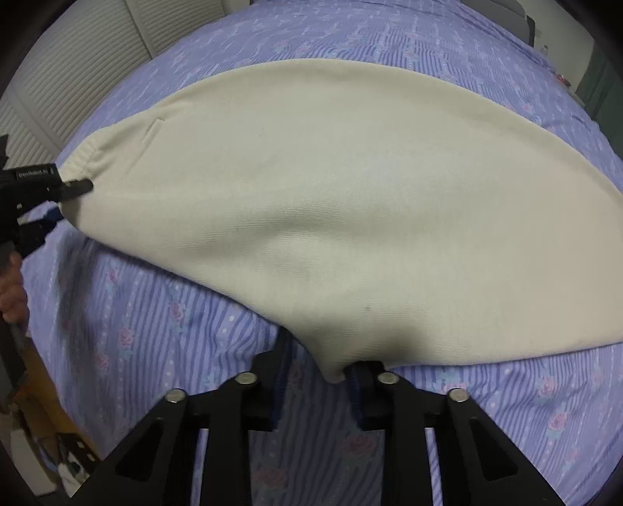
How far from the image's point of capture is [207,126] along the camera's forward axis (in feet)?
0.578

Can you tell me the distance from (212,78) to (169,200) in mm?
164

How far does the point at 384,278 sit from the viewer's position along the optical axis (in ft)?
0.417

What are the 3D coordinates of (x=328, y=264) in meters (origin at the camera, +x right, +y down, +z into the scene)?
(0.007, -0.001, 0.132)

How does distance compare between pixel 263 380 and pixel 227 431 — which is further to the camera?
pixel 263 380

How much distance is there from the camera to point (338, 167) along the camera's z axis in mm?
149

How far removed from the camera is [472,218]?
0.135 metres

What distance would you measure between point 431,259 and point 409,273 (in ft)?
0.059

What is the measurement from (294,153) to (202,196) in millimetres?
71

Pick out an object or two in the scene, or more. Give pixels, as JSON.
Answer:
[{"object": "lilac sheet", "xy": [163, 350]}]

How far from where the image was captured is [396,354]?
11.1 centimetres

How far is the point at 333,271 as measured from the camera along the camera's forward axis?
0.131 m

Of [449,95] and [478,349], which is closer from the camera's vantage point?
[478,349]

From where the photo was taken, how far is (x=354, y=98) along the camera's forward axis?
17.8cm

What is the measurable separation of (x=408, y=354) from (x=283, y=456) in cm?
9.0

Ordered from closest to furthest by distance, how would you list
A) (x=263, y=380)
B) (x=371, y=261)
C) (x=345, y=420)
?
(x=263, y=380)
(x=345, y=420)
(x=371, y=261)

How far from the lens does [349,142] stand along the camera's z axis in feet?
0.522

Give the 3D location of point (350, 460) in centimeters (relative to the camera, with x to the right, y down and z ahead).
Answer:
(1.9, 10.6, 9.8)
